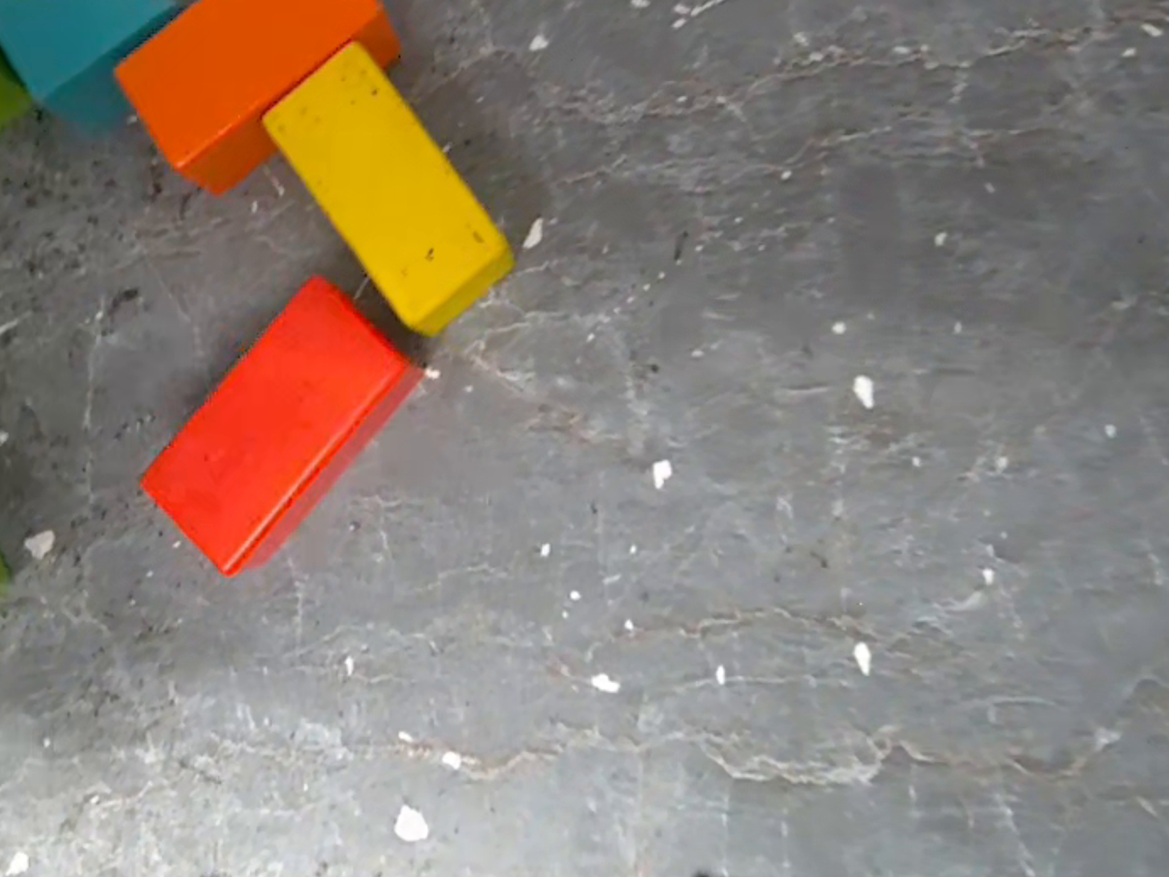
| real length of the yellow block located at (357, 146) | 0.061 m. |
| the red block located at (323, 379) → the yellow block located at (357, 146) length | 0.050 m. |
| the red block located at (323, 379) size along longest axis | 0.060 m. |
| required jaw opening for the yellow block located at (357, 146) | 0.028 m. |
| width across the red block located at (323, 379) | 0.032 m. |
